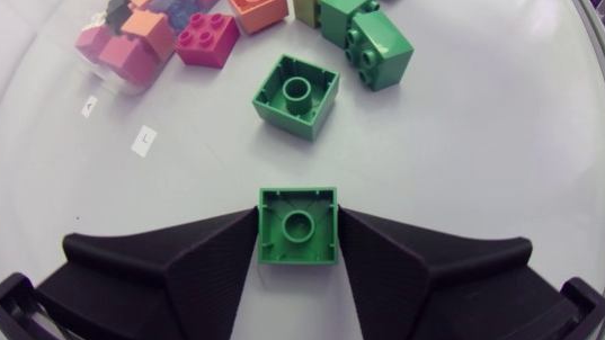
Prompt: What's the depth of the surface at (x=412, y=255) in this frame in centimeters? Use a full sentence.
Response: Relative to the camera, the surface at (x=412, y=255) sits at a depth of 4.8 cm.

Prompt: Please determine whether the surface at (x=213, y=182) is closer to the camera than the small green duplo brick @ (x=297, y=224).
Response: Nope

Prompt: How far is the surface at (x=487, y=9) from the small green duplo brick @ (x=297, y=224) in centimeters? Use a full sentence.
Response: As the crow flies, the surface at (x=487, y=9) to the small green duplo brick @ (x=297, y=224) is 23.9 cm.

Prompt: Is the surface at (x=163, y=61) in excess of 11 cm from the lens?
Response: Yep

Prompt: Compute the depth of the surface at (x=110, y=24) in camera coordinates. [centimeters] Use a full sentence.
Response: Relative to the camera, the surface at (x=110, y=24) sits at a depth of 9.5 cm.

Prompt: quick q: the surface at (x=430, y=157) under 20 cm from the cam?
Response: Yep

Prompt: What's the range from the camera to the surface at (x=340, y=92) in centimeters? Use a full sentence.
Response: From where the picture was taken, the surface at (x=340, y=92) is about 13.7 cm away.

